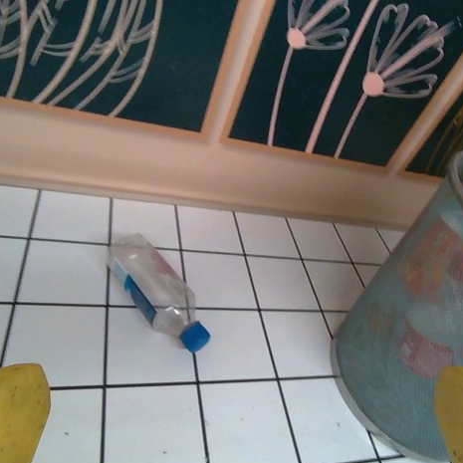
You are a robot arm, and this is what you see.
<question>Tell me how far the end effector's fingertips are from the bottle at (161, 296).
[A] 0.366 metres
[B] 0.176 metres</question>
<answer>A</answer>
<question>How much more must the gripper move forward for its fingers to be level with the bin at (455, 298)?
[A] 0.363 metres
[B] 0.234 metres</question>
<answer>B</answer>
<question>What is the separation between the fingertips and the blue cap at (194, 338)?
[A] 0.637 metres
[B] 0.353 metres
[C] 2.067 metres
[D] 1.147 metres</question>
<answer>B</answer>
